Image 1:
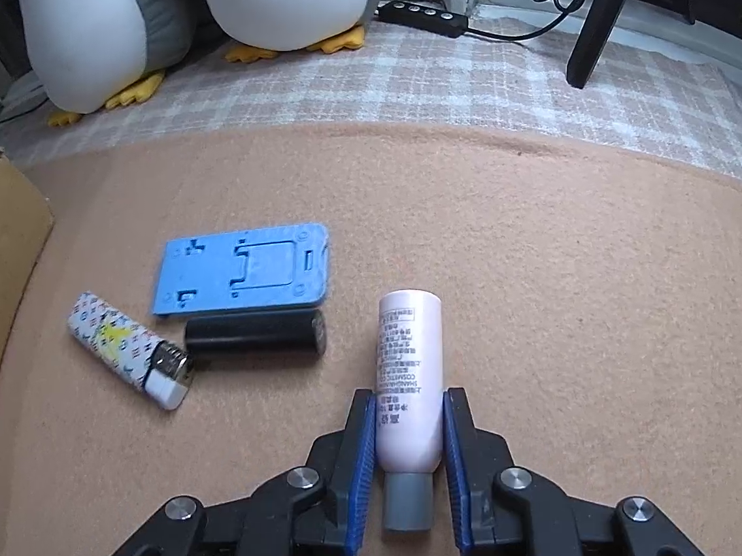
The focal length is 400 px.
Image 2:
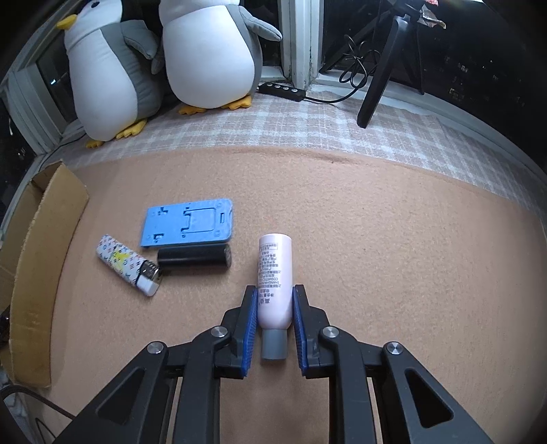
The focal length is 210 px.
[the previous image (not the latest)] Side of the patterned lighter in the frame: left.
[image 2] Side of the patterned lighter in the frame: left.
